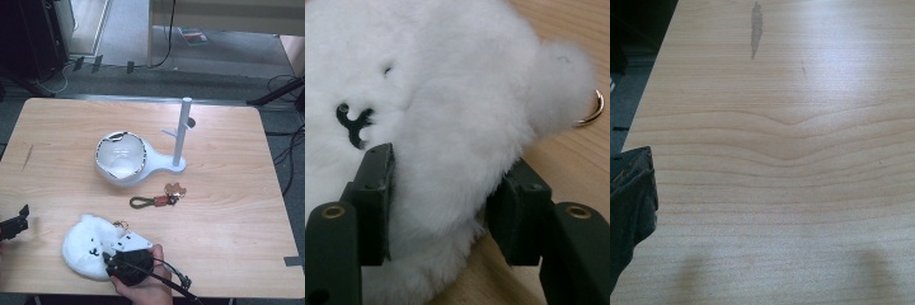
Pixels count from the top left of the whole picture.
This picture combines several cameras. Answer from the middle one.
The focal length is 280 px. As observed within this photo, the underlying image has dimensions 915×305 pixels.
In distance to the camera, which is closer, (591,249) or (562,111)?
(591,249)

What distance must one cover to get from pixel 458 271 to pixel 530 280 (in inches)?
1.07

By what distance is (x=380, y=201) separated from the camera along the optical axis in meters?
0.066

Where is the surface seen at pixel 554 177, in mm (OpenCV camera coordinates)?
(38, 10, 116)

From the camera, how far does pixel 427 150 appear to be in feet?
0.277

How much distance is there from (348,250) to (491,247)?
5.5 centimetres

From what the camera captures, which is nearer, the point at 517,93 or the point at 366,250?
the point at 366,250

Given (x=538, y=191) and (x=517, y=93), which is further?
(x=517, y=93)

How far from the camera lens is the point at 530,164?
0.390 ft

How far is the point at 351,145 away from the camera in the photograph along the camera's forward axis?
0.098m

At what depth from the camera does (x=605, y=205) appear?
11.1cm

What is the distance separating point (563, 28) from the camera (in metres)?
0.157

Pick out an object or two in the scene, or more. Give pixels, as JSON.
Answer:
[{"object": "fur", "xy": [401, 76]}, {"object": "gold ring", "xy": [591, 108]}]

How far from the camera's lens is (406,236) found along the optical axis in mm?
78

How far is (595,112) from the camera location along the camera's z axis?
0.130 metres

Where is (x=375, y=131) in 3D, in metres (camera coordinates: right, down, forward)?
(-0.030, -0.008, 0.100)

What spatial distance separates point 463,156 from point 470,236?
2.6 centimetres
